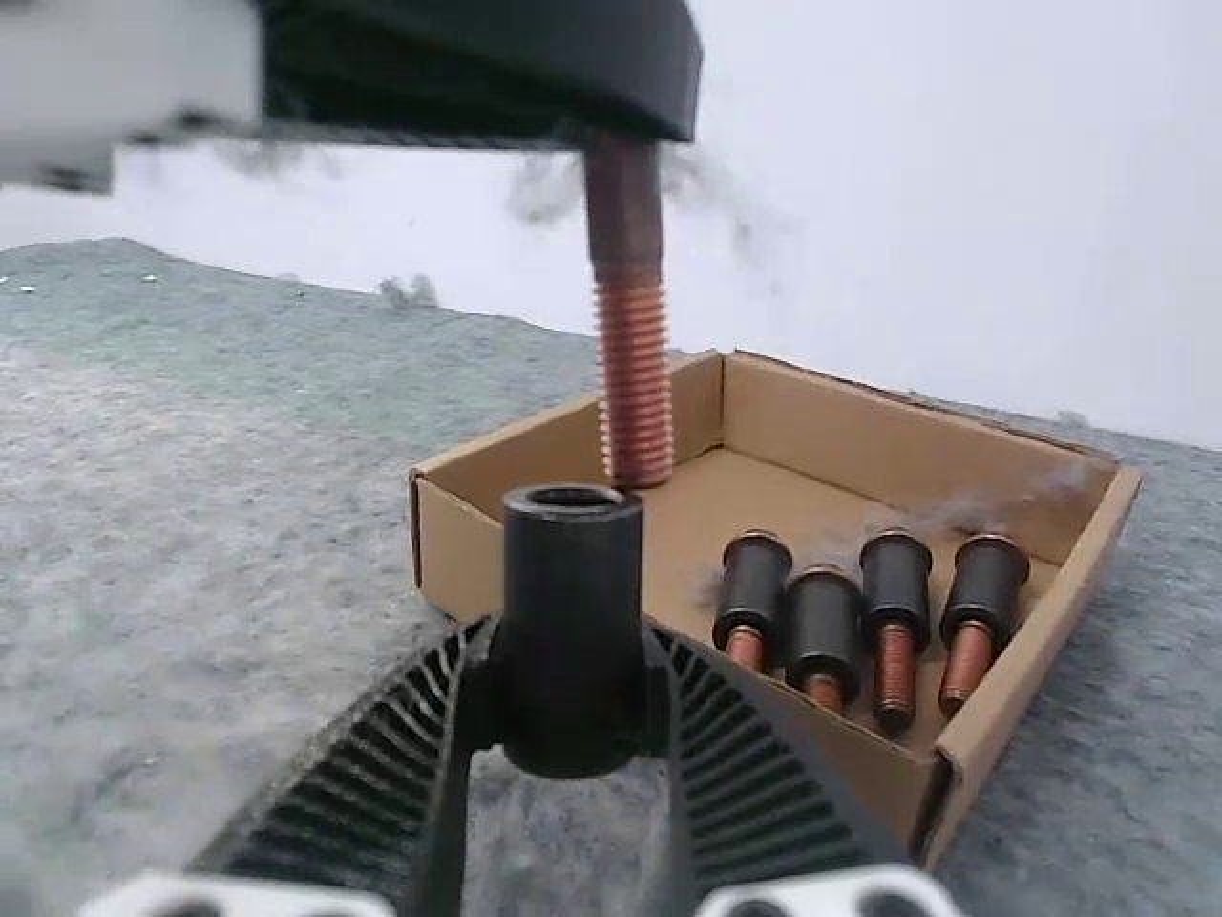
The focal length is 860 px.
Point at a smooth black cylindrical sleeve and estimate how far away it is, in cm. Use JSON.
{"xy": [569, 608], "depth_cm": 10.8}
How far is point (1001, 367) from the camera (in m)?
0.391
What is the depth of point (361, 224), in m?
0.521
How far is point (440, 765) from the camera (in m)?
0.092
